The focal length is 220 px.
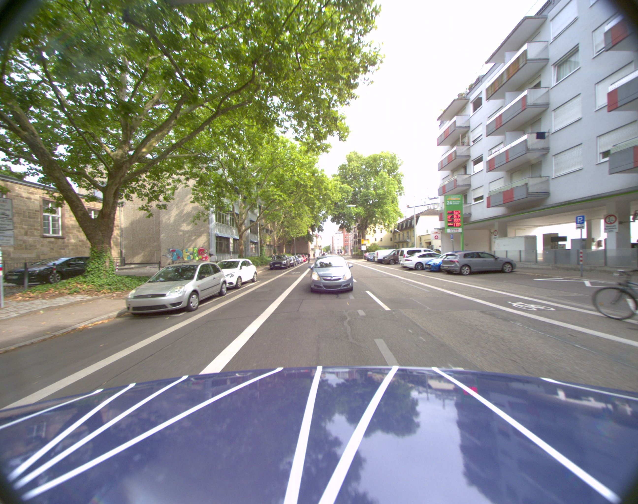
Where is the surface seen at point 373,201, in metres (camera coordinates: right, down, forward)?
(14.46, -14.37, 60.76)

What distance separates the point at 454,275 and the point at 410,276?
283cm

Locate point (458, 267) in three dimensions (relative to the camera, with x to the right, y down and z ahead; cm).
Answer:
(850, 79, 1376)

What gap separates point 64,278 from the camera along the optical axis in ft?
38.9

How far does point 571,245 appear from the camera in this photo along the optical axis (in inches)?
550

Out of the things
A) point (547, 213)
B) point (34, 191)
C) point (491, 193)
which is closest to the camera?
point (547, 213)

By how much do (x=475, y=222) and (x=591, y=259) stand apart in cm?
892

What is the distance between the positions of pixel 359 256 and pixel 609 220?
48108 mm

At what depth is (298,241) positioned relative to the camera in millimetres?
75401

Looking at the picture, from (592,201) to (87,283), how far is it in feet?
77.5

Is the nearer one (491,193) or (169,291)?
(169,291)

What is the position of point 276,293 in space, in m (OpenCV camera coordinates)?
(-1.91, 1.69, 9.65)

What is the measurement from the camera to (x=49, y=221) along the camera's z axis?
1954 cm

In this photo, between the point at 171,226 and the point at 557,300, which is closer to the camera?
the point at 557,300

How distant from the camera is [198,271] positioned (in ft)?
24.9

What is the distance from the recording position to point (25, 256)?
17.7 m

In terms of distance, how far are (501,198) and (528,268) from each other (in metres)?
5.24

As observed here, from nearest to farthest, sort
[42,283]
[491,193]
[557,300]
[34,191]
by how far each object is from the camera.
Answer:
[557,300] → [42,283] → [491,193] → [34,191]

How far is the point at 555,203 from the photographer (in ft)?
45.4

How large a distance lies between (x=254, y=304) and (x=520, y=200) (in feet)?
58.3

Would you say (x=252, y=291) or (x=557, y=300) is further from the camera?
(x=252, y=291)

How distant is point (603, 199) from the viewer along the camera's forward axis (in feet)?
36.4

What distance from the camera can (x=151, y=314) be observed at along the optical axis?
19.2ft
